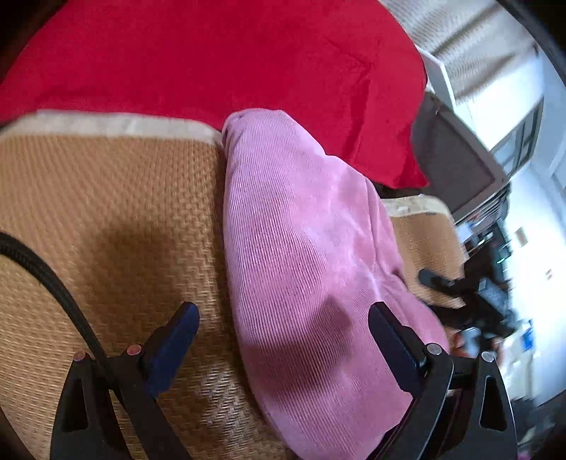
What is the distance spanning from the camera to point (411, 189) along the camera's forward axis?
556mm

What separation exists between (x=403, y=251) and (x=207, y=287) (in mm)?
446

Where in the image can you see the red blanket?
(219, 60)

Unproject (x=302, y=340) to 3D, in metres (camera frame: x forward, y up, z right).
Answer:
(0.115, -0.056, 0.012)

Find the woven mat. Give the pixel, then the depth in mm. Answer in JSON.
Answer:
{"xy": [113, 219], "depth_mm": 144}

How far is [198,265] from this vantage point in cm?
17.0

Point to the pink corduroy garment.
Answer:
[312, 268]

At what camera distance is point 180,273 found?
0.158 meters

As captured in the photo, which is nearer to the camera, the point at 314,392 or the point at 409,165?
the point at 314,392

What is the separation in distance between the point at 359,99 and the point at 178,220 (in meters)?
0.437

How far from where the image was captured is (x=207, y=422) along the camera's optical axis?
0.107 m

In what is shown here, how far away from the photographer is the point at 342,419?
91mm

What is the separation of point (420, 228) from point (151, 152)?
2.021ft

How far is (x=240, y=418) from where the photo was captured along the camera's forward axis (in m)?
0.119

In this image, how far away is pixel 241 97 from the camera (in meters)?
0.288

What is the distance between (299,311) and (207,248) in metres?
0.102

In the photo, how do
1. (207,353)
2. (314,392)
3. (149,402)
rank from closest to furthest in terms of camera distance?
(149,402) < (314,392) < (207,353)

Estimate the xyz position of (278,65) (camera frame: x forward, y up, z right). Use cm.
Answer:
(28.4, 30.8, -0.6)

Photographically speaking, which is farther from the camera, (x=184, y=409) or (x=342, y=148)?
(x=342, y=148)

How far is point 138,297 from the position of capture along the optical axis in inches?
5.08

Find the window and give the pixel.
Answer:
(520, 142)
